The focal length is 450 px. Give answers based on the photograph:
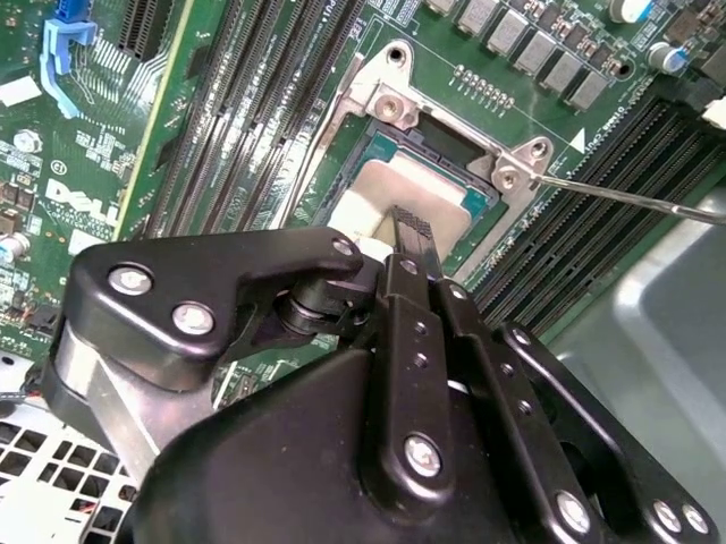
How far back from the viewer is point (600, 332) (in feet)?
0.578

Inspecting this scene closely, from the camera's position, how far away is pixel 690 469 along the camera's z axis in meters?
0.127

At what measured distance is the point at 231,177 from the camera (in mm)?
152

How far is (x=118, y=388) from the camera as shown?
6.7 cm

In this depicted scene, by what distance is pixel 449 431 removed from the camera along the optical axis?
0.071 metres

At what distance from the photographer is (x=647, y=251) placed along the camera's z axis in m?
0.171

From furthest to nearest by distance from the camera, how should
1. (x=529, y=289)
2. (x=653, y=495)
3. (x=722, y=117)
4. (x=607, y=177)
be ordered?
(x=529, y=289), (x=607, y=177), (x=722, y=117), (x=653, y=495)

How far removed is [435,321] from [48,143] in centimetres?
14.1

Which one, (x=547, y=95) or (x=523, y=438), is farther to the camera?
(x=547, y=95)

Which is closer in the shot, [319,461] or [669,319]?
[319,461]

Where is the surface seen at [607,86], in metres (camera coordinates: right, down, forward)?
(0.076, -0.057, 0.138)

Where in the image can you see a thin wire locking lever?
[635,201]

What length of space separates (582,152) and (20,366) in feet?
0.889

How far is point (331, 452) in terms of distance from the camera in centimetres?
6.5

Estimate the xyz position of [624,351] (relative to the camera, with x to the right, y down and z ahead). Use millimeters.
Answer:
(96, 30, 163)

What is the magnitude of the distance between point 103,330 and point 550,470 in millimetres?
74

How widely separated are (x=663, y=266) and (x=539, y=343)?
8.4cm

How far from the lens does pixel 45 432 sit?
240 millimetres
